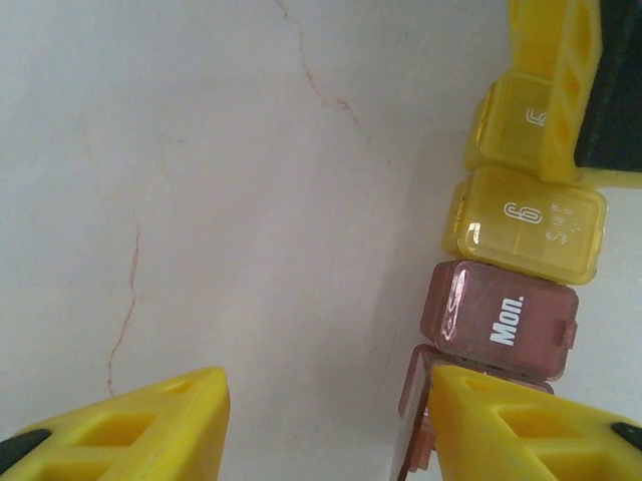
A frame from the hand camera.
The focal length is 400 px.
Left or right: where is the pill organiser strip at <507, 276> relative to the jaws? right
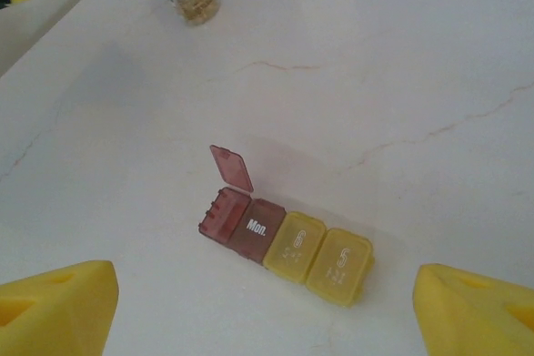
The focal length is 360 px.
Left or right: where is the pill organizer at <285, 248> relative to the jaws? right
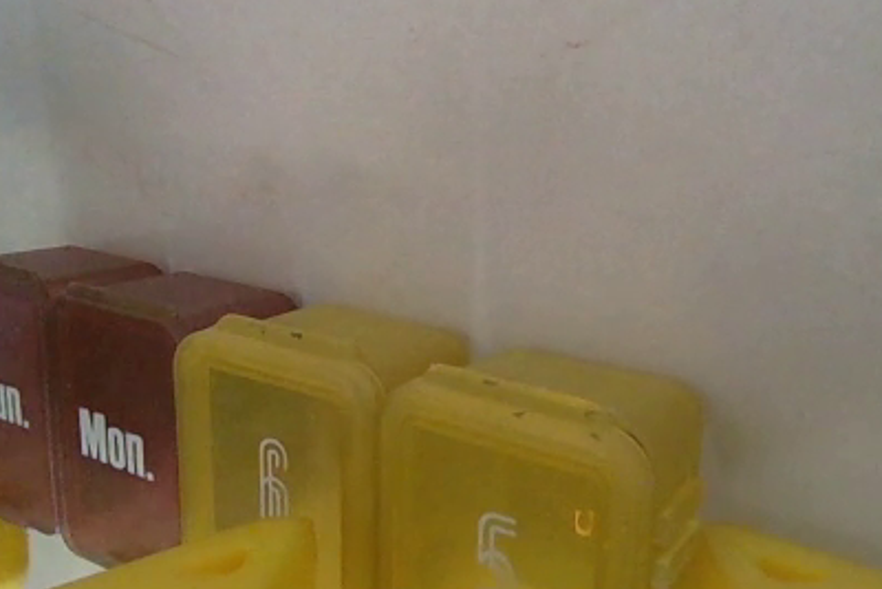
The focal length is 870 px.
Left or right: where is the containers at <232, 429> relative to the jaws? left
